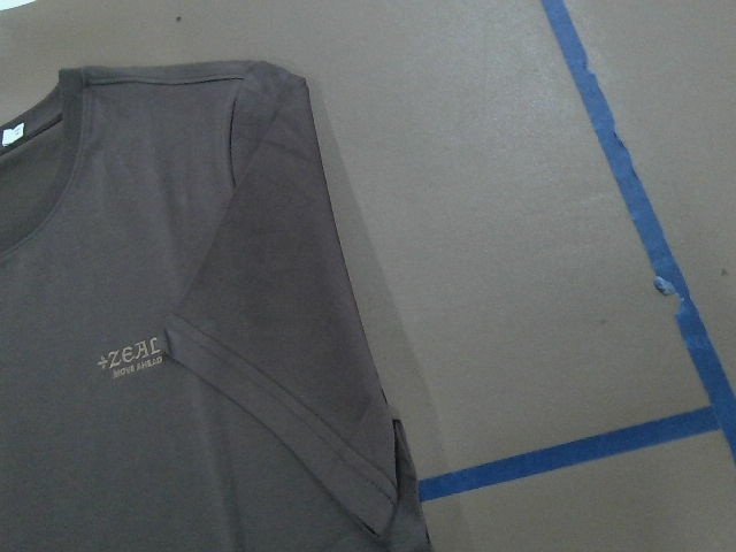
Which one's nearer, point <294, 100> or point <654, 107>?
Options: point <654, 107> | point <294, 100>
point <654, 107>
Between point <294, 100> and point <7, 20>, how far is it?
Options: 14.7cm | 26.8cm | 88.7cm | 48.7cm
26.8cm
Depth to point <86, 340>, please.
Options: 71.7cm | 33.2cm
33.2cm
